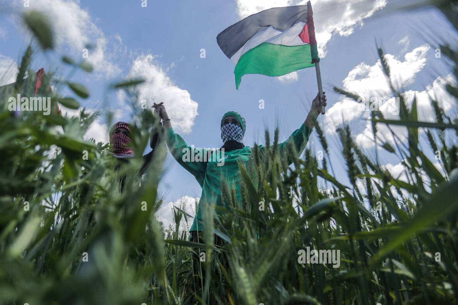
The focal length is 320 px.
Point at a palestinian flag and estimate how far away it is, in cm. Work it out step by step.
Pixel: (271, 42)
Edge pixels: (223, 52), (314, 32)
Apparent size = √((314 − 223)² + (52 − 32)²) = 93 px
Physical size ≈ 72.0 cm
Distance from the camera = focal length × physical size / apparent size = 320 × 72.0 / 93 = 247.7 cm
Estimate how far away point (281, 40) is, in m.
2.457
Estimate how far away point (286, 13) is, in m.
2.472
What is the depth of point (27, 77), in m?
0.657
